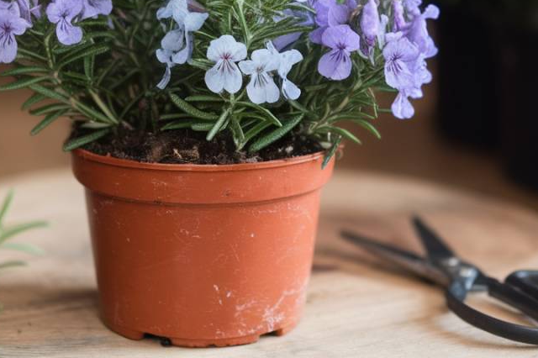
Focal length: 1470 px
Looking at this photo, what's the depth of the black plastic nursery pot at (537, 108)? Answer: 1208 mm
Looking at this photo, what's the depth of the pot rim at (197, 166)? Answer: 691 mm
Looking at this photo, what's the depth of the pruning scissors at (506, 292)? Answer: 761 mm
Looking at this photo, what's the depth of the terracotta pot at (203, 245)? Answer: 705 mm
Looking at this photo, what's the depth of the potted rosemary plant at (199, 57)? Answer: 691 mm
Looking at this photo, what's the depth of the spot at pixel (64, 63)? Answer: 702 mm
